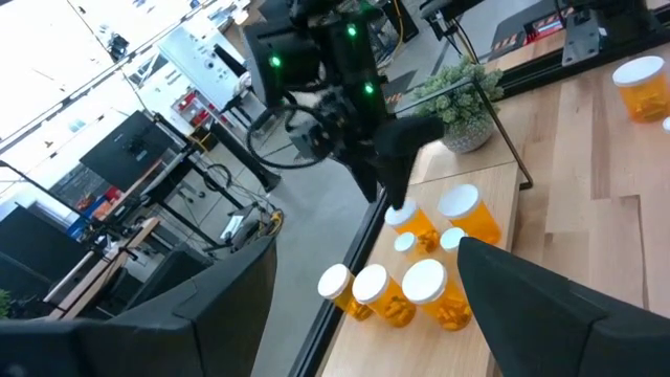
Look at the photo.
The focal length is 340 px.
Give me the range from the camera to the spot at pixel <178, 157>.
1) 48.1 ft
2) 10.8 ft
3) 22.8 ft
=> 2) 10.8 ft
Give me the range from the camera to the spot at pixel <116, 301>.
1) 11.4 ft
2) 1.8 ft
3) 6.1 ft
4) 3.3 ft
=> 1) 11.4 ft
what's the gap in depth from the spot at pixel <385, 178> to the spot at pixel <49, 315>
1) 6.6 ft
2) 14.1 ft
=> 1) 6.6 ft
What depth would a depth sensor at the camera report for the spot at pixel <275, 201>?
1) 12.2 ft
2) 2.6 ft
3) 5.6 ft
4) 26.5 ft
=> 1) 12.2 ft
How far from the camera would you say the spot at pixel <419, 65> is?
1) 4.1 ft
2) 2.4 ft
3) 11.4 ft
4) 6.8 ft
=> 3) 11.4 ft
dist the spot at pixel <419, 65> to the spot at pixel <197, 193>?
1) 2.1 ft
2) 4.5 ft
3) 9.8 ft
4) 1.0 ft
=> 3) 9.8 ft
